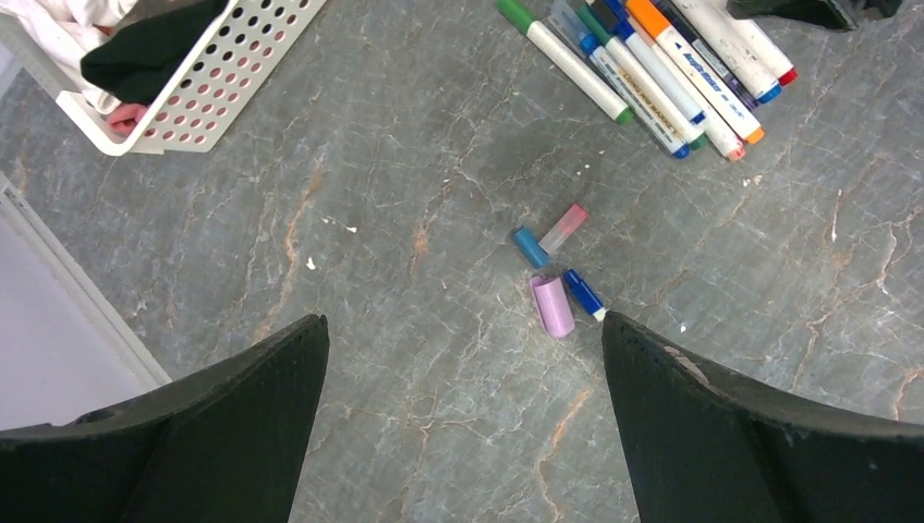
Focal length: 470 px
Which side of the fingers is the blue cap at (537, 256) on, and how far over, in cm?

right: 5.1

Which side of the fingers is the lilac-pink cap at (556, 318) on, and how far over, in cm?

right: 6.3

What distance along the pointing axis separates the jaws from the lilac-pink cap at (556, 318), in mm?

96

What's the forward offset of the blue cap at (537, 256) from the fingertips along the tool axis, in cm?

13.6

